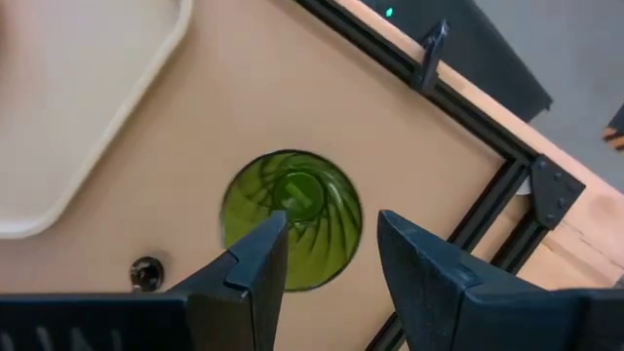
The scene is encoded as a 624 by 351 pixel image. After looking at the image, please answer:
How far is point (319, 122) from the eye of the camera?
1.169ft

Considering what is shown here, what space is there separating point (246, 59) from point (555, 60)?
1563mm

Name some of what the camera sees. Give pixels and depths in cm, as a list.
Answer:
- cup (303,211): 35.2 cm

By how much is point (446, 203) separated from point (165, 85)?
1.127ft

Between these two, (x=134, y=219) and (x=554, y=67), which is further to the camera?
(x=554, y=67)

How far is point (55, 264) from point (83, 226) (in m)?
0.054

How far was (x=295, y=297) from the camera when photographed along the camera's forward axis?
1.190ft

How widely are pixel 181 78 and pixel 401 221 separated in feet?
1.078

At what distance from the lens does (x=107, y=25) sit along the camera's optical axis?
1.134ft

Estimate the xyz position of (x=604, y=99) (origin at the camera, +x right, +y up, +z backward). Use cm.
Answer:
(129.2, 32.1, -137.4)

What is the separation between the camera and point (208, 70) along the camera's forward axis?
1.148 ft

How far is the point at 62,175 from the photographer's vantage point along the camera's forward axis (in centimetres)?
34.8

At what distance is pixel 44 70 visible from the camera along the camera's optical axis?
0.345m

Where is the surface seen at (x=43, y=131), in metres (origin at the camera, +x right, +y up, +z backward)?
(-0.296, 0.047, -0.346)

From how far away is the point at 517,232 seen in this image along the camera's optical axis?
353 millimetres

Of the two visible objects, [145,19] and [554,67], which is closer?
[145,19]

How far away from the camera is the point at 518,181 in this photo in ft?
1.116
